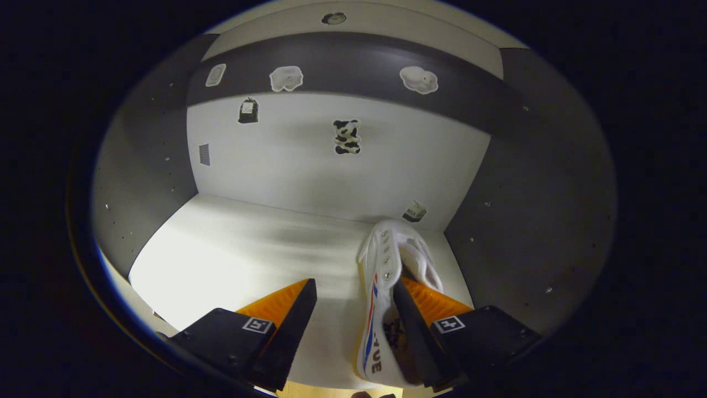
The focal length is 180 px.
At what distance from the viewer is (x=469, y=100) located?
16.2 cm

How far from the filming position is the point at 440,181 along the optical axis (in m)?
0.238

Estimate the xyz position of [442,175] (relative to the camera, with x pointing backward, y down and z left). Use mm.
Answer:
(-233, -46, -126)

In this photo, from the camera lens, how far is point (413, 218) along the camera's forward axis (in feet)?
0.917

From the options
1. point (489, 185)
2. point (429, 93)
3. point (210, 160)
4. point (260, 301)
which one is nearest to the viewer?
point (260, 301)

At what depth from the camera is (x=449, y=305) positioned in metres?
0.083

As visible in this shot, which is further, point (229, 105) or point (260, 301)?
point (229, 105)

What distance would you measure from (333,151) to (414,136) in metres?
0.107

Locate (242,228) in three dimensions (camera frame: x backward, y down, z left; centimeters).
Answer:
(-22.4, 4.3, 16.8)

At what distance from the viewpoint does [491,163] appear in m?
0.188

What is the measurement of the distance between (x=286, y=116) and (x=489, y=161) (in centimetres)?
28.4

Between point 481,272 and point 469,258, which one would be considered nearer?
point 481,272

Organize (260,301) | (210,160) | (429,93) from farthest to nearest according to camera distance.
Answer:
(210,160) → (429,93) → (260,301)

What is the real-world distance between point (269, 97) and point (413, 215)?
0.293 meters

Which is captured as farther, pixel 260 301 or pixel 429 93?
pixel 429 93

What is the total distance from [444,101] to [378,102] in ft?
0.286

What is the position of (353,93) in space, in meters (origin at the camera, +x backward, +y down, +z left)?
(-0.174, -0.148, 0.002)

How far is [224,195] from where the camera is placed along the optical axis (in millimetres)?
267

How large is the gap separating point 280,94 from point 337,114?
8.4 centimetres

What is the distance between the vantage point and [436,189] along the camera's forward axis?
24.7cm

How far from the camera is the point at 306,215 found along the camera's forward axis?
0.916 ft

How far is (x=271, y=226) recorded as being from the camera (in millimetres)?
242

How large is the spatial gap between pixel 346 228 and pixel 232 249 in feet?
0.559
